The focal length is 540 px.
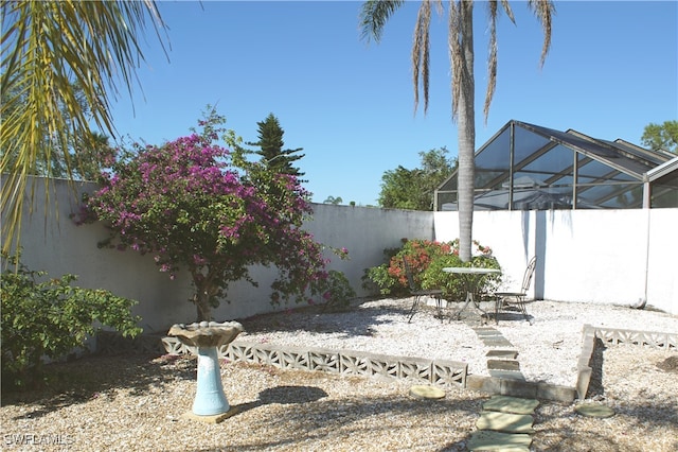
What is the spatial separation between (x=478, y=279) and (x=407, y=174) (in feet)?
56.1

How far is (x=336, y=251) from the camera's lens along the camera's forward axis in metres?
7.62

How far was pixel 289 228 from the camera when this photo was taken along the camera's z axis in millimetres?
7086

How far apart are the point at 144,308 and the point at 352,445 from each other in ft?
14.6

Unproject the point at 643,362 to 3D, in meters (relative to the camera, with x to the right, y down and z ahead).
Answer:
(3.33, 1.49, 5.86)

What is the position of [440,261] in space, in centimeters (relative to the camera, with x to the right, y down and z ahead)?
(185, 65, 977)

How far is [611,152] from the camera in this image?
11414 millimetres

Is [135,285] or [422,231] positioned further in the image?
[422,231]

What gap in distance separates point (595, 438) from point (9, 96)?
3.94m

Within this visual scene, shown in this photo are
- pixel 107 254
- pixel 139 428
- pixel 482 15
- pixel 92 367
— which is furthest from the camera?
pixel 482 15

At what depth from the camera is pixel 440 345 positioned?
6.54m

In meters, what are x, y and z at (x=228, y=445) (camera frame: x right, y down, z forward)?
(-0.74, 1.47, 3.60)

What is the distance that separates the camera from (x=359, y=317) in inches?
340

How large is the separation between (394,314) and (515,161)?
201 inches

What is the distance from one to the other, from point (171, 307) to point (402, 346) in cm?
331

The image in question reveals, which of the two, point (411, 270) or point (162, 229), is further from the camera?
point (411, 270)

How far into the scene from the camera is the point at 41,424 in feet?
13.0

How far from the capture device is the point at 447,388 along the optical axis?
481 centimetres

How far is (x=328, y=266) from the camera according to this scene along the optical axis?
34.4 ft

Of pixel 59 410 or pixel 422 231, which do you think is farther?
pixel 422 231

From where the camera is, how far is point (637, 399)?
4551 millimetres

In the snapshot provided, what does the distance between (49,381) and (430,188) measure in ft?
68.4

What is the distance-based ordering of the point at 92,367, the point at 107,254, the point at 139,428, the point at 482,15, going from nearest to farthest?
the point at 139,428 < the point at 92,367 < the point at 107,254 < the point at 482,15
